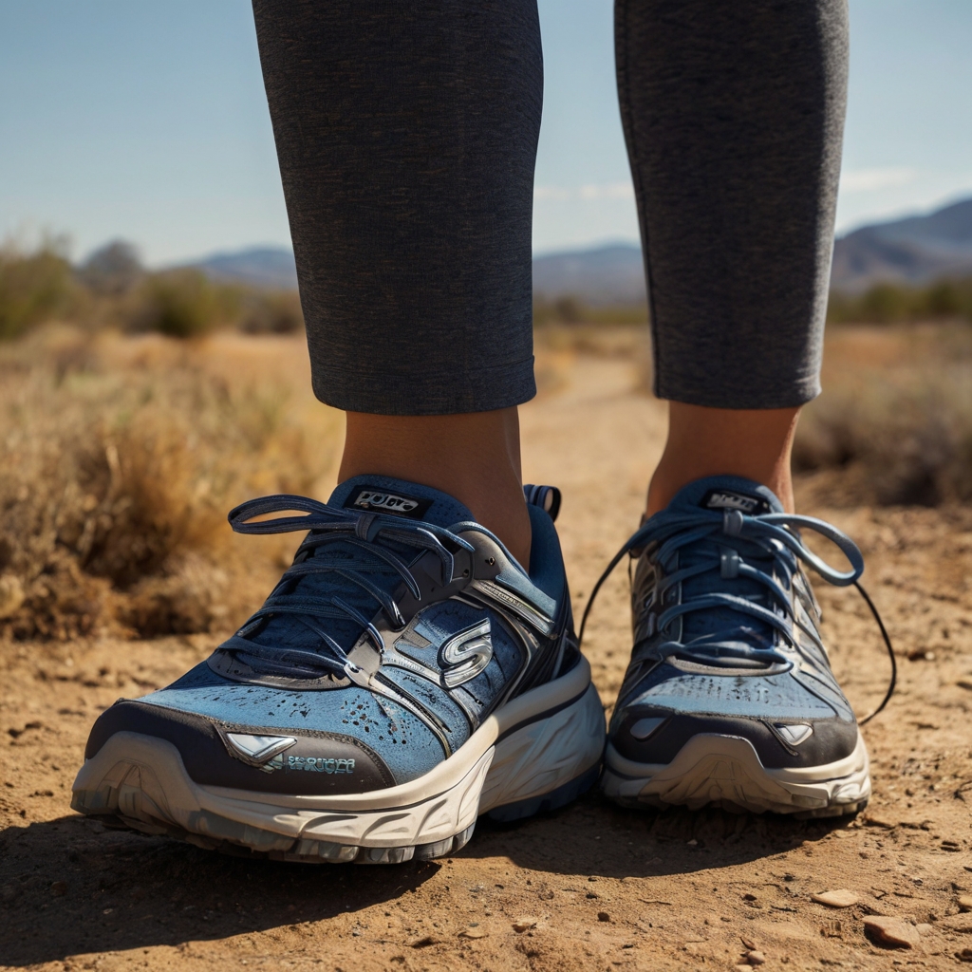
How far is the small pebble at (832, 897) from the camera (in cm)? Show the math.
Edge pixels: (811, 898), (859, 898)
True size ≈ 5.2 cm
Size in the image = 859 - 811 = 48 px
Focal length ≈ 940 px
Depth = focal length · true size / size in the image = 940 · 5.2 / 48 = 101.8 cm
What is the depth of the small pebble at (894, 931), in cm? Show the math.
Edge pixels: (864, 930), (919, 934)
True size ≈ 5.7 cm
Size in the image = √((919 - 864)² + (934 - 930)²) = 55 px
Depth = focal length · true size / size in the image = 940 · 5.7 / 55 = 97.4 cm
